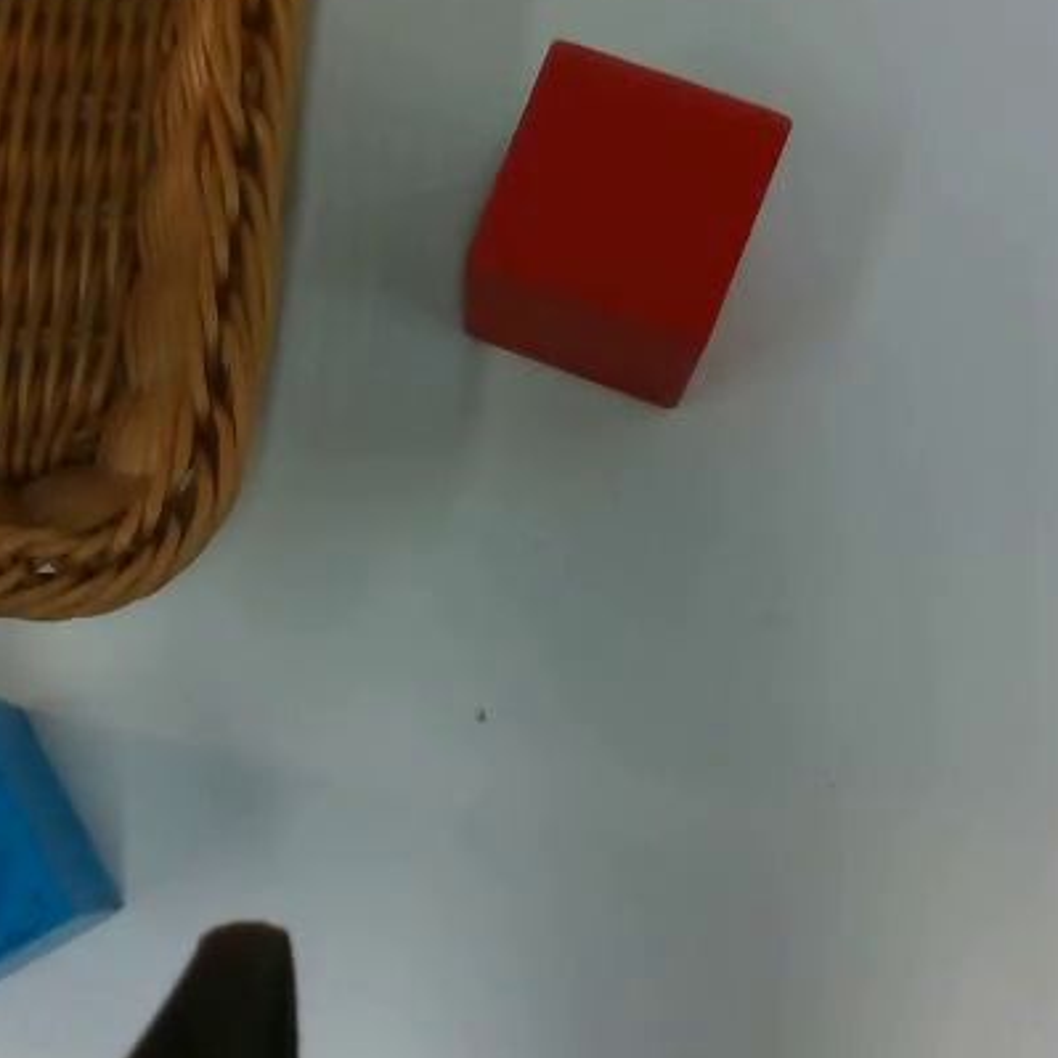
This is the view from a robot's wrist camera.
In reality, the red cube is 48 mm wide.
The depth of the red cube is 308 mm.
